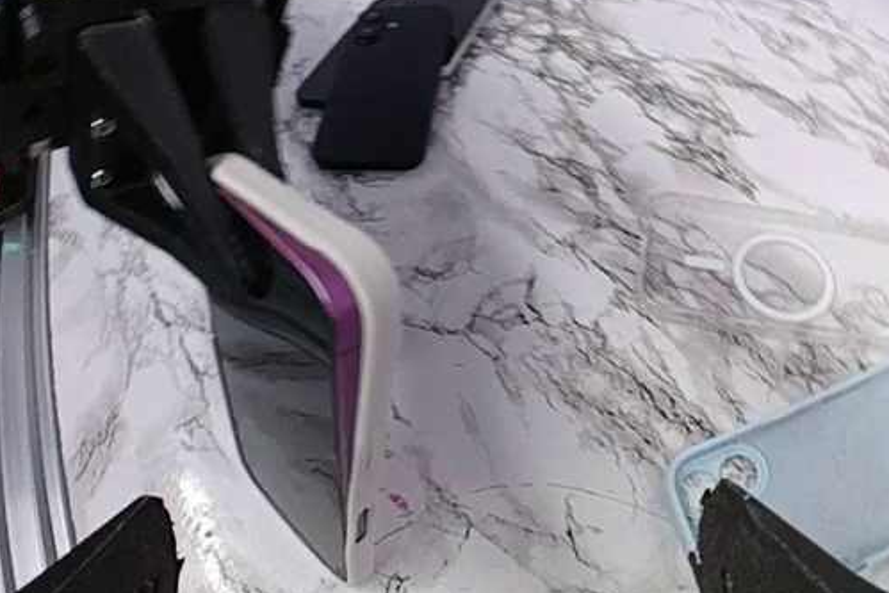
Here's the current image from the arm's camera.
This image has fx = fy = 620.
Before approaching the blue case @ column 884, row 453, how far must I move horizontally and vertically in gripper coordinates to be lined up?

Right: 18.9cm, down: 8.4cm.

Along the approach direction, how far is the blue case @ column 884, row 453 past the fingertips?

7.4cm.

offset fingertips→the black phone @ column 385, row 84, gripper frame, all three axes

Left: 2.9cm, up: 0.0cm, forward: 32.8cm.

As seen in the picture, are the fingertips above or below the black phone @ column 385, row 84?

Below.

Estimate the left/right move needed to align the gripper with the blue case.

Right: 18.9cm.

